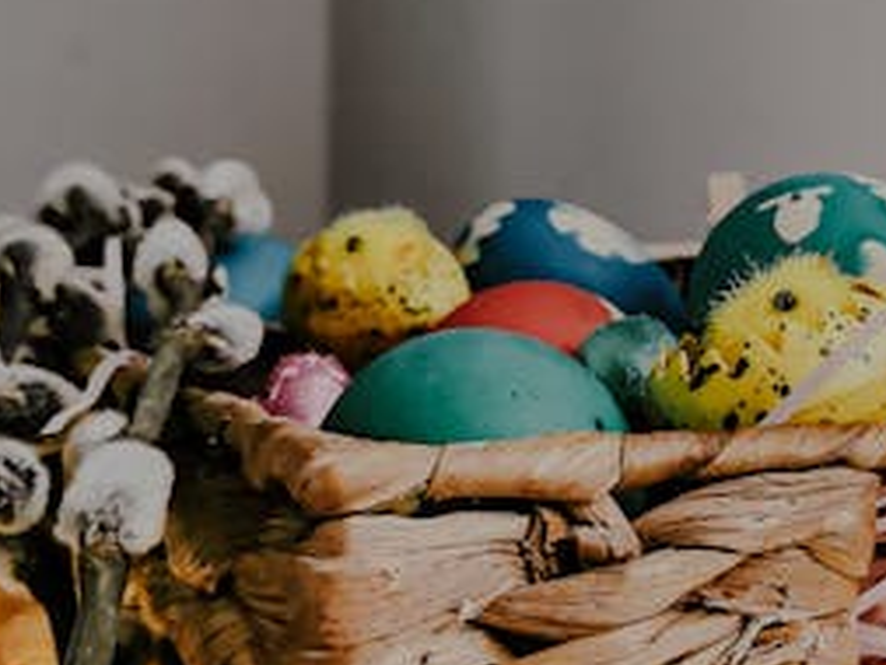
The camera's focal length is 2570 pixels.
**Question:** Which is the more distant of the surface at x=632, y=631 and the blue egg with white pattern @ x=838, y=236?
**Answer:** the blue egg with white pattern @ x=838, y=236

**Question:** State how much farther from the camera the red egg @ x=534, y=313 is than the easter egg @ x=474, y=390.
**Answer:** 96 mm

**Question:** Farther one, the surface at x=558, y=656 or the yellow egg with black spots @ x=800, y=351?
**Answer:** the yellow egg with black spots @ x=800, y=351

**Question:** Could you estimate how far the surface at x=64, y=299 is from the camera?
**Answer:** 586 mm

**Question:** How far do you reckon the red egg @ x=534, y=313 is from the blue egg with white pattern @ x=838, y=236?
**Answer:** 75 mm

**Question:** Find the distance between the surface at x=351, y=498 and the camera.
**Answer:** 421 mm

